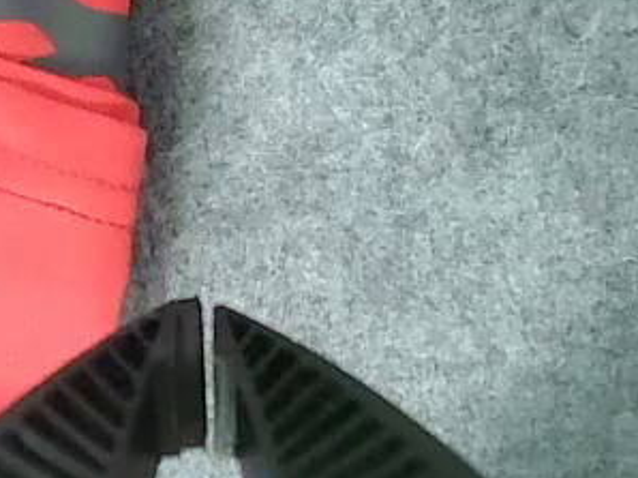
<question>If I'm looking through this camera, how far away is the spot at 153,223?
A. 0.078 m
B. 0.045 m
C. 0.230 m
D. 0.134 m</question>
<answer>C.</answer>
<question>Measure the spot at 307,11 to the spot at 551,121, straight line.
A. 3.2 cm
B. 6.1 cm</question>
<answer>B.</answer>
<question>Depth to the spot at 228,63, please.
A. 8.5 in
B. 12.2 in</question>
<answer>A.</answer>
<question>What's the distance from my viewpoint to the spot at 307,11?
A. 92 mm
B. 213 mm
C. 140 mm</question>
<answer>B.</answer>
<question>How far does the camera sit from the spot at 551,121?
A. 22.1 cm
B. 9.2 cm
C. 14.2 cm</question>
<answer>A.</answer>
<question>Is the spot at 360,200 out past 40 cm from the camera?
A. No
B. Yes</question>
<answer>A.</answer>
